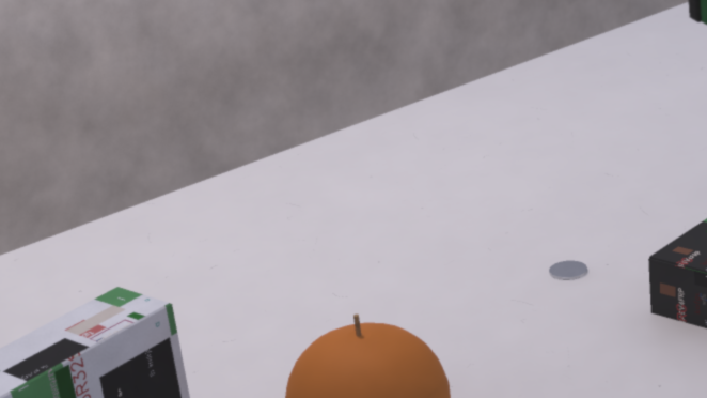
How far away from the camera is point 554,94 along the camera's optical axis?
1163mm

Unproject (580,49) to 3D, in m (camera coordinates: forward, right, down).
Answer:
(1.261, 0.193, -0.127)

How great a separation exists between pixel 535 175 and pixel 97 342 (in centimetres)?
44.0

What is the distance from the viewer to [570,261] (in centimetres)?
87.8

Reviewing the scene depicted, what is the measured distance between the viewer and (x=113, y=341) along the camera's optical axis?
25.84 inches

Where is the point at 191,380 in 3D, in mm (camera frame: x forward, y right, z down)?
(804, -88, 98)

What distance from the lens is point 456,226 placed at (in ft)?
3.120

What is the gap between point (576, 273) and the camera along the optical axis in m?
0.862

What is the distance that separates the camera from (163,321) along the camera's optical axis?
67.7 cm

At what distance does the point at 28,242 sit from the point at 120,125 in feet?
0.430

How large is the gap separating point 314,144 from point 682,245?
38.6 centimetres

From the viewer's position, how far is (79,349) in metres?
0.647

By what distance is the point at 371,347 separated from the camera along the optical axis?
0.665m
